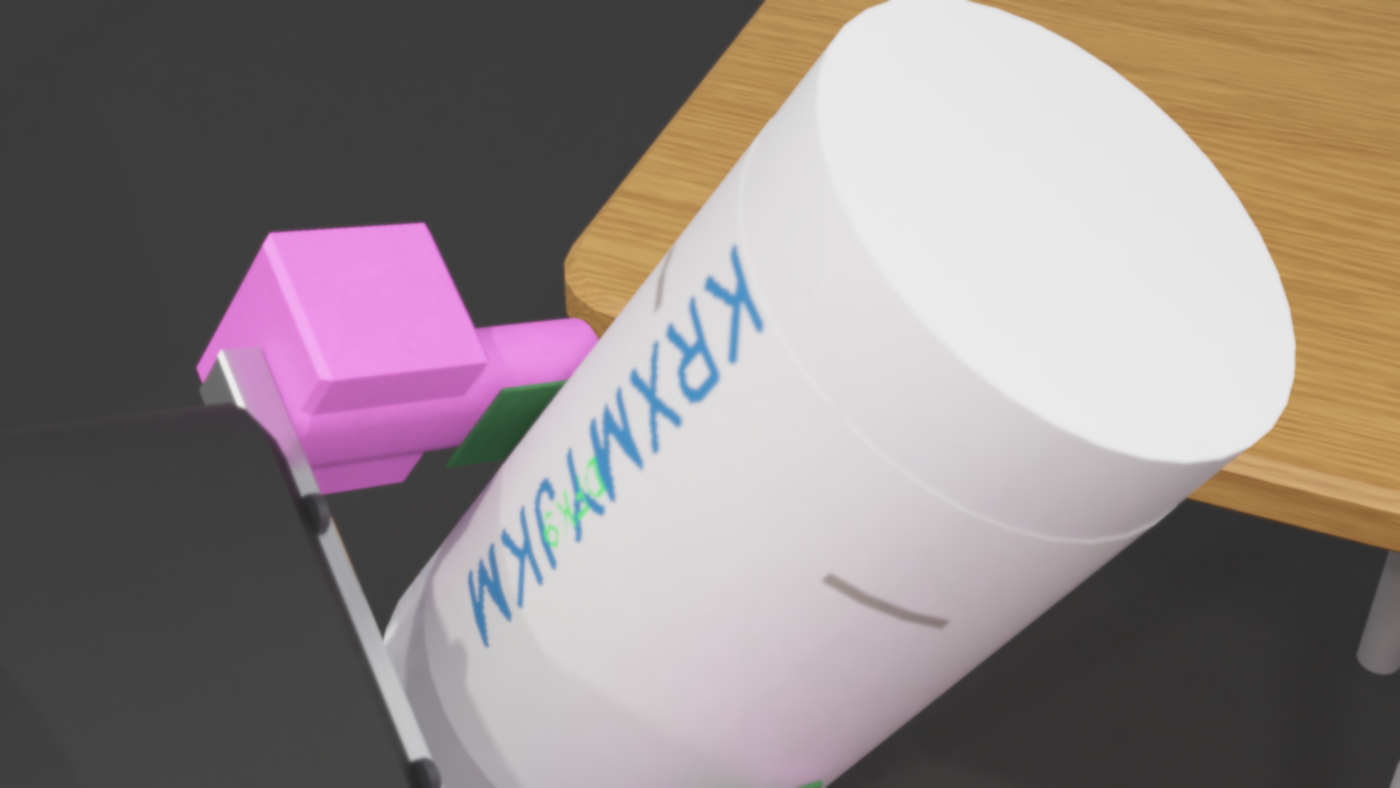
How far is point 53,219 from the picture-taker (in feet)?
5.570

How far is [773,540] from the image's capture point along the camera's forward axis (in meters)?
0.203

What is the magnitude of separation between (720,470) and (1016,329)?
3.5cm

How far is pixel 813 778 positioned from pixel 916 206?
82 millimetres

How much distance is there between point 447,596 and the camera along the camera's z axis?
9.90 inches

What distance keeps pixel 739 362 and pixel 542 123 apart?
5.431 feet

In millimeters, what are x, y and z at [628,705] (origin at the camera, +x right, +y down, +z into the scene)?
(-8, 36, 228)

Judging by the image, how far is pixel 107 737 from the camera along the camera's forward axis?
0.195 metres

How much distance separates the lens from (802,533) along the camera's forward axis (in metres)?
0.201

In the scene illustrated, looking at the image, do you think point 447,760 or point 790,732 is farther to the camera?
point 447,760

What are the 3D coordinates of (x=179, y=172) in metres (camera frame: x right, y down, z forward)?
(-0.464, -0.198, 1.757)

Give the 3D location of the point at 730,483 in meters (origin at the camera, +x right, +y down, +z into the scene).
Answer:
(0.003, 0.009, 0.203)

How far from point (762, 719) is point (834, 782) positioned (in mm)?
1026

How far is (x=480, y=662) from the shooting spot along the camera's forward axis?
243 mm

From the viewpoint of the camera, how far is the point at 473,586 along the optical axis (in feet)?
0.802

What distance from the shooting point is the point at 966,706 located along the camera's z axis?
1.275 m

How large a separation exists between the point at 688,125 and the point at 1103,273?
2.500 ft

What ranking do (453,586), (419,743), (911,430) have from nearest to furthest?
(911,430) → (419,743) → (453,586)

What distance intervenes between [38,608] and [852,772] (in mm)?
1066

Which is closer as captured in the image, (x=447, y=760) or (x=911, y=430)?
(x=911, y=430)

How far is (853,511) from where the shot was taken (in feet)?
0.644

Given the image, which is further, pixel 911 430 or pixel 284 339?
pixel 284 339

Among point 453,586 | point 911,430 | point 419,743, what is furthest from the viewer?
point 453,586
